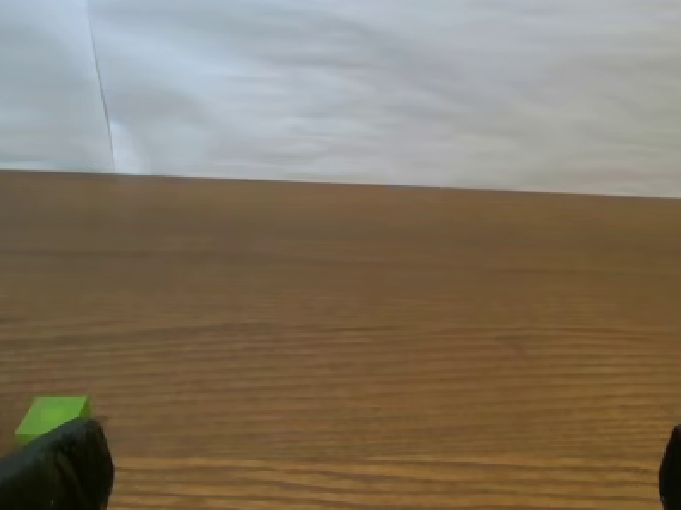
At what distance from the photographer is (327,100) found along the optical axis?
1.922 feet

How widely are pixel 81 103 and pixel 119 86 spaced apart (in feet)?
0.148

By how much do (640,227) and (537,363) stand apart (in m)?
0.280

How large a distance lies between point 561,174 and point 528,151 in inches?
1.94

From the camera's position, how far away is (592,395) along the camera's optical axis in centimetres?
34.9

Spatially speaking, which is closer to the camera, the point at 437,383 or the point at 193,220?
the point at 437,383

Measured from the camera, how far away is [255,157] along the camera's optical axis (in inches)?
24.36

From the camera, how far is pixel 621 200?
0.625 meters

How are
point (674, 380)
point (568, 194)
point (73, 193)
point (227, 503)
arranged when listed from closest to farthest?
point (227, 503), point (674, 380), point (73, 193), point (568, 194)

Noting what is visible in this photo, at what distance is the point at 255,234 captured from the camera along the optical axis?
1.716ft

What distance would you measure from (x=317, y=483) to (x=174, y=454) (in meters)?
0.080

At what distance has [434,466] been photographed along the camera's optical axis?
0.301 meters

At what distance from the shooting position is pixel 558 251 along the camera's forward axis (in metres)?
0.517

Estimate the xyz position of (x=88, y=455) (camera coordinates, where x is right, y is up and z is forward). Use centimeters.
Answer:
(-4.3, -3.5, 9.8)

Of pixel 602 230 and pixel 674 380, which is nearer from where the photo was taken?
pixel 674 380

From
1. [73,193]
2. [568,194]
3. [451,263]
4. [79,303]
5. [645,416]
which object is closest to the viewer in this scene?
[645,416]

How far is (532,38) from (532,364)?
34.1cm

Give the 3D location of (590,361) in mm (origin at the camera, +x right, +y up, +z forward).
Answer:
(177, -75, 380)

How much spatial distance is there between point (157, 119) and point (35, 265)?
20.7cm

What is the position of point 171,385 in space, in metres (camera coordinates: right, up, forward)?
(-0.104, -0.081, 0.353)

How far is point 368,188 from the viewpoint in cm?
62.4

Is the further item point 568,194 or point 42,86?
point 568,194

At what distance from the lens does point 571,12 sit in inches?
21.04
